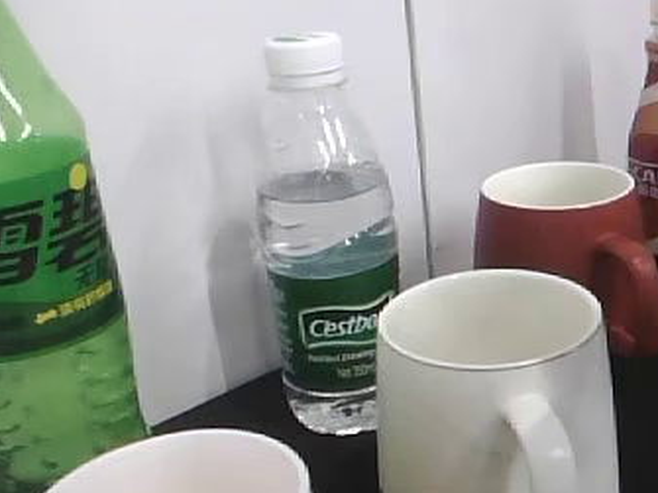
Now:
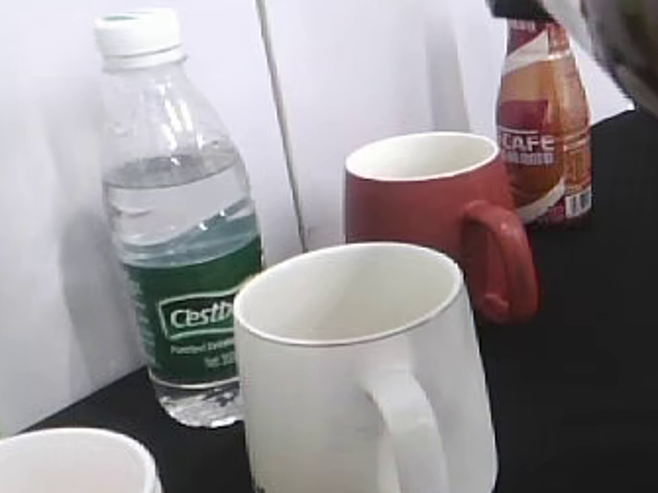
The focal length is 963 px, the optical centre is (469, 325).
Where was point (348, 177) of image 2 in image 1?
[483, 202]
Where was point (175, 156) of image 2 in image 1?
[328, 172]
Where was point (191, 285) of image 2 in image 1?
[332, 298]
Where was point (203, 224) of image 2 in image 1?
[348, 240]
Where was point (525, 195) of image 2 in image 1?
[652, 228]
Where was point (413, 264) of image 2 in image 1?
[553, 295]
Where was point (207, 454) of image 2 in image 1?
[335, 462]
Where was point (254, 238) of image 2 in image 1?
[393, 256]
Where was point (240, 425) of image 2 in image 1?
[370, 437]
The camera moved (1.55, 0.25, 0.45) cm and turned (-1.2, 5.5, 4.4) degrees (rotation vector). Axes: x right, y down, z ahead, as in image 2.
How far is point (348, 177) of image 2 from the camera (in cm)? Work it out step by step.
Same point in image 1: (483, 202)
Lens distortion: small
Corrected for the turn = (483, 202) rotated by (1.2, -5.5, -4.4) degrees = (380, 184)
Disparity in x = 380 - 348 = 32 px
Pixels from centre = 380 - 469 = -89 px
Depth = (focal length * move right - pixels from centre * move ahead) / disparity = (963 * 1.55 - (-89) * 0.45) / 32 = (1492.65 - (-40.05)) / 32 = 1532.7 / 32 = 47.9 cm
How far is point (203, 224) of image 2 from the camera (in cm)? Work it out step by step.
Same point in image 1: (348, 240)
Lens distortion: small
Corrected for the turn = (348, 240) rotated by (1.2, -5.5, -4.4) degrees = (245, 231)
Disparity in x = 245 - 203 = 42 px
Pixels from centre = 245 - 469 = -224 px
Depth = (focal length * move right - pixels from centre * move ahead) / disparity = (963 * 1.55 - (-224) * 0.45) / 42 = (1492.65 - (-100.8)) / 42 = 1593.45 / 42 = 37.9 cm
